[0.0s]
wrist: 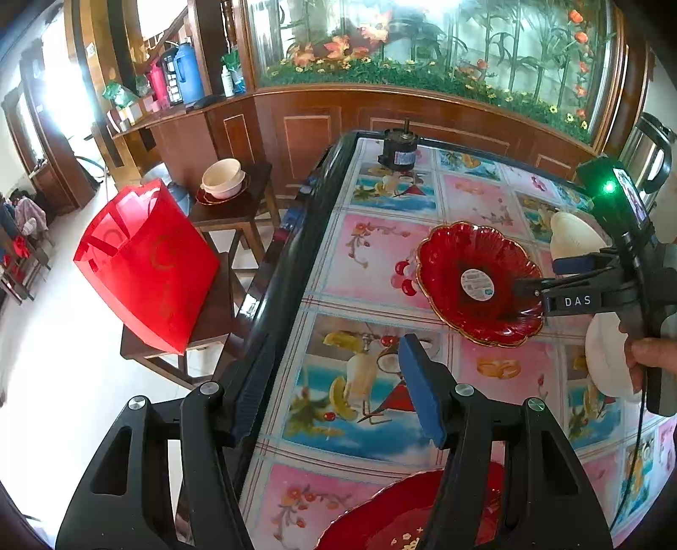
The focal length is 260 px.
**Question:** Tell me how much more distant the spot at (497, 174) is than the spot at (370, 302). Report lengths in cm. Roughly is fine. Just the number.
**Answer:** 15

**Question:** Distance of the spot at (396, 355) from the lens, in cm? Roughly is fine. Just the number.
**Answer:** 22

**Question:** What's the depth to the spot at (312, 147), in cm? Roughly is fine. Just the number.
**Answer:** 117

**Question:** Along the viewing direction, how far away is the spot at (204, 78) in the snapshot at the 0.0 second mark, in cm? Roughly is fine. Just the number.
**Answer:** 87

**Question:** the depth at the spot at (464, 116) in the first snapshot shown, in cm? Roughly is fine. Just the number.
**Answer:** 87

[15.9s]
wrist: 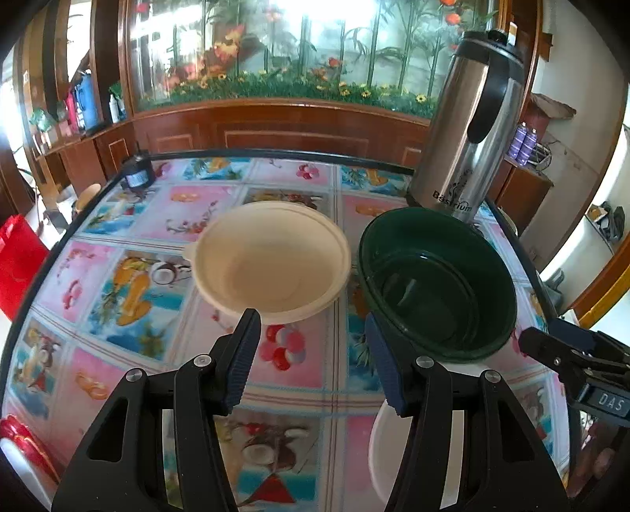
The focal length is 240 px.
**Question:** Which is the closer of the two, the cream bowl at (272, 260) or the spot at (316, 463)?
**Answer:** spot at (316, 463)

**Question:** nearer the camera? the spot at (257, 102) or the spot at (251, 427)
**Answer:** spot at (251, 427)

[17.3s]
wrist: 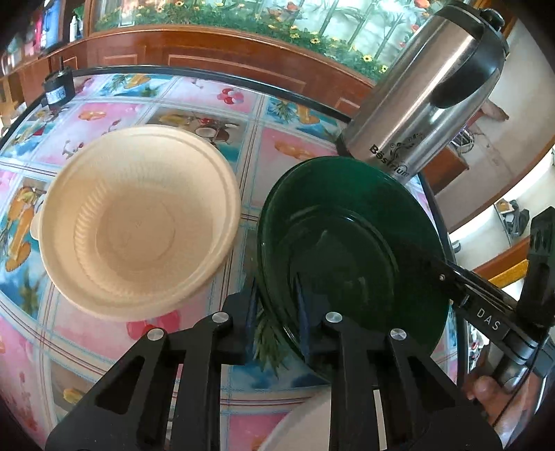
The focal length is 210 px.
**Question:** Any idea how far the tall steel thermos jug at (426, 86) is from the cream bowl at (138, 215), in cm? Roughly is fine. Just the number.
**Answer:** 30

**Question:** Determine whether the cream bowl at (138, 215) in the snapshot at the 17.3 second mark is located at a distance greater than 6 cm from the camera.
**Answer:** yep

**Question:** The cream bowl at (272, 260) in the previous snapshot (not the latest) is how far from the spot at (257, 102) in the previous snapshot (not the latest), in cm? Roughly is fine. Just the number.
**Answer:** 94

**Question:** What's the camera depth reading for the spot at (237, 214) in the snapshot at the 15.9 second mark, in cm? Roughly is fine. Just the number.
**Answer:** 24

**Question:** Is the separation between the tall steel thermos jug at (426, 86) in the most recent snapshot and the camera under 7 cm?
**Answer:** nope

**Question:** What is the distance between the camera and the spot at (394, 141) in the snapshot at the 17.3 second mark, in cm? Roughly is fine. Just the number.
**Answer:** 21

